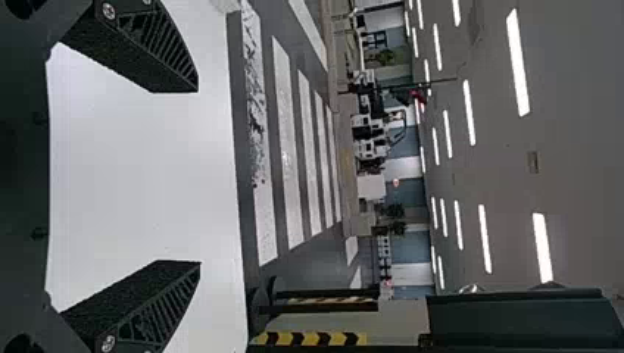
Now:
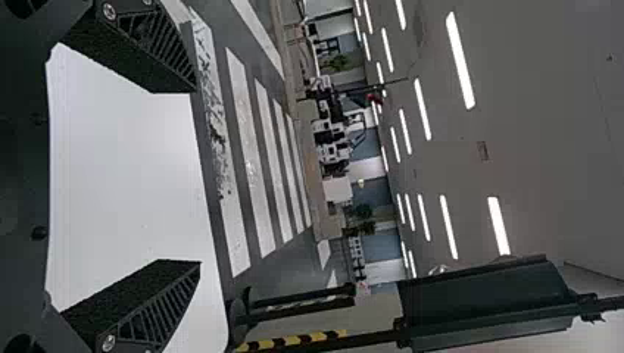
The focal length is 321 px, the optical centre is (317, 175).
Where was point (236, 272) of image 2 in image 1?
[262, 262]
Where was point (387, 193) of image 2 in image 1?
[422, 195]
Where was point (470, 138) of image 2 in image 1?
[519, 148]
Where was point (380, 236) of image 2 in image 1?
[410, 237]
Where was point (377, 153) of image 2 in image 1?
[415, 153]
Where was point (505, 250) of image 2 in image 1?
[547, 273]
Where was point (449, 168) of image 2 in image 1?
[492, 177]
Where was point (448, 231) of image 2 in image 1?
[483, 243]
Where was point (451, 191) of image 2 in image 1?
[492, 202]
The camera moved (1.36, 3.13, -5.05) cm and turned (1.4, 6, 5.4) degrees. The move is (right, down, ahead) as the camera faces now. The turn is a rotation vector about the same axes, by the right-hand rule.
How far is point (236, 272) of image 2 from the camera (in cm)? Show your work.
Same point in image 1: (262, 262)
Lens distortion: small
Without the rotation = (262, 262) rotated by (-1.4, -6, -5.4) degrees = (235, 279)
Parallax in y = 279 - 272 = 7 px, too small to triangulate
Depth ≈ 254.1 cm
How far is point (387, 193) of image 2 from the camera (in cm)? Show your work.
Same point in image 1: (422, 195)
Lens distortion: small
Without the rotation = (422, 195) rotated by (-1.4, -6, -5.4) degrees = (388, 194)
Parallax in x = 388 - 387 = 1 px, too small to triangulate
Depth ≈ 1437.7 cm
